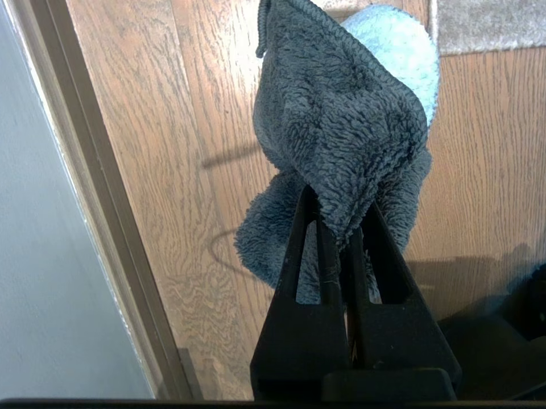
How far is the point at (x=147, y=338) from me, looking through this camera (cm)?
The depth is 55.0 cm.
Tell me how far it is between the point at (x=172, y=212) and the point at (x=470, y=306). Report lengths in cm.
It's about 46.8 cm.
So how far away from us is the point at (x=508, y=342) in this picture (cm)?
42.2 cm or so.
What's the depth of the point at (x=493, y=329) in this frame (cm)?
I'd estimate 46.4 cm.
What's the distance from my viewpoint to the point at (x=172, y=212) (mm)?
Maybe 531 mm.
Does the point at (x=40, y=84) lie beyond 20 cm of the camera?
Yes.
